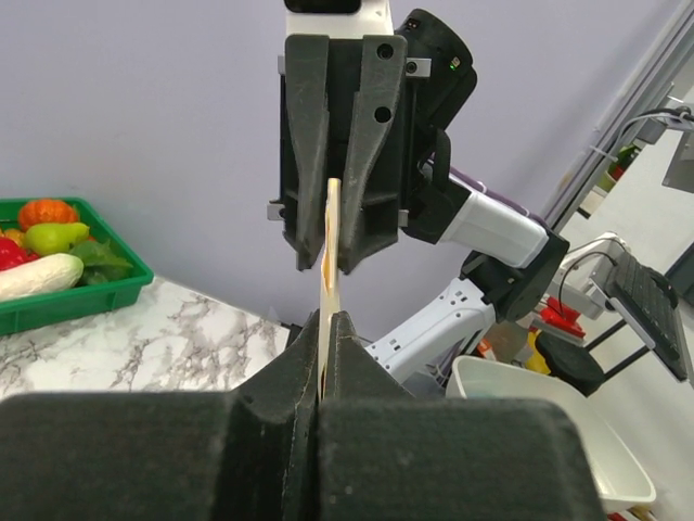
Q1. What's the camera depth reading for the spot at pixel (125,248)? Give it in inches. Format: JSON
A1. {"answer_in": 27.1}

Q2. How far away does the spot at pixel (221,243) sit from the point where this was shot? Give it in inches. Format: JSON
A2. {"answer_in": 31.2}

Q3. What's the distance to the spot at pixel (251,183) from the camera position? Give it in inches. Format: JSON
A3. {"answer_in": 29.0}

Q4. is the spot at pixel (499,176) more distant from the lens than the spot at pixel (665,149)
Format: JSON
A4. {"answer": false}

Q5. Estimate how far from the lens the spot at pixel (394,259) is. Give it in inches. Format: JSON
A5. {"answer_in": 31.4}

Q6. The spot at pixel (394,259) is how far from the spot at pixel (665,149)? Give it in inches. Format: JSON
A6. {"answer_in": 118.2}

